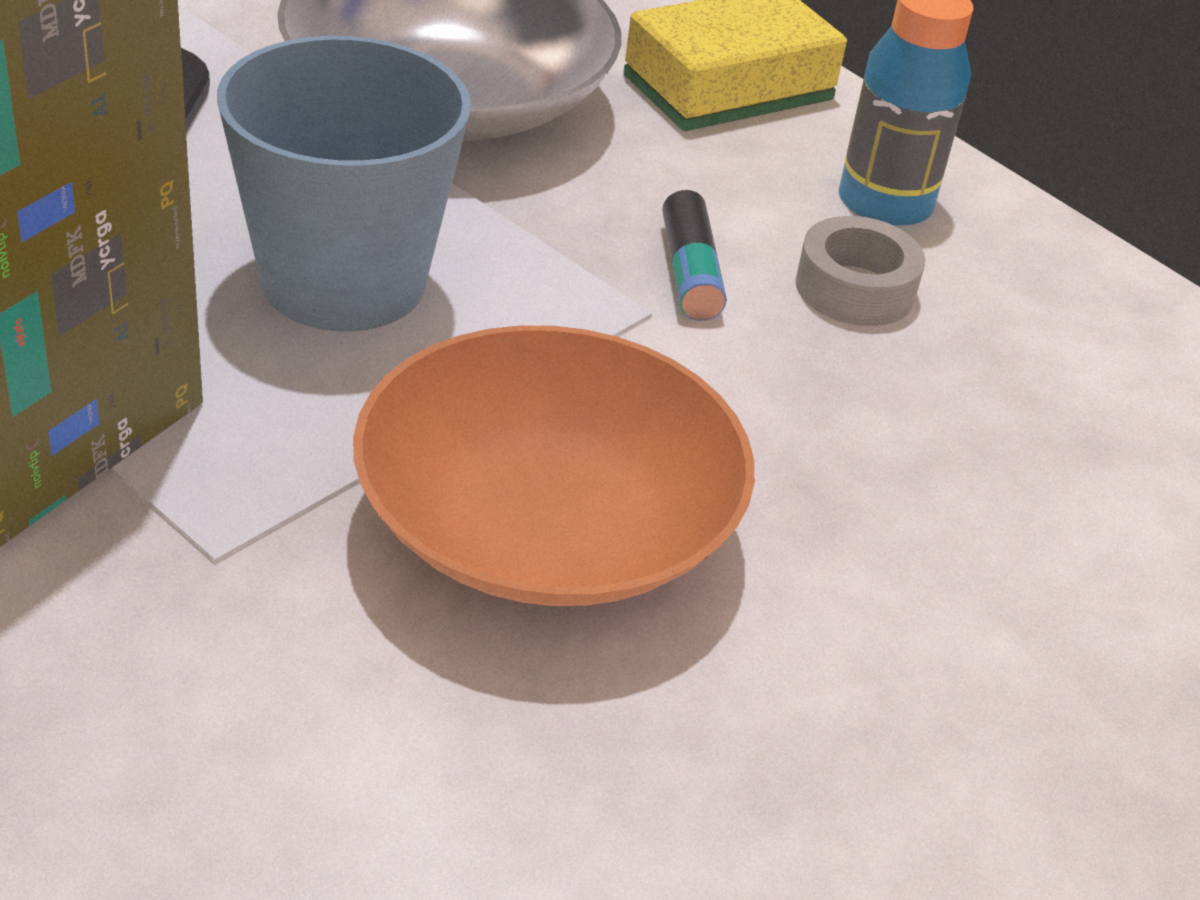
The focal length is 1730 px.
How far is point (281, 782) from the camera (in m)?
0.489
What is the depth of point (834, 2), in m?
2.568
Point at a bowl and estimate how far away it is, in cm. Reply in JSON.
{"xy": [553, 463], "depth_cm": 59.2}
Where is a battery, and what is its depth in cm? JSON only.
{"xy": [693, 256], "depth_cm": 67.4}
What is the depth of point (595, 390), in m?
0.603
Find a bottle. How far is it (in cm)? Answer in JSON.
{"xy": [908, 113], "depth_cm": 70.2}
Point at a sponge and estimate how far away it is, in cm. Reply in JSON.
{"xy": [732, 59], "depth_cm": 76.6}
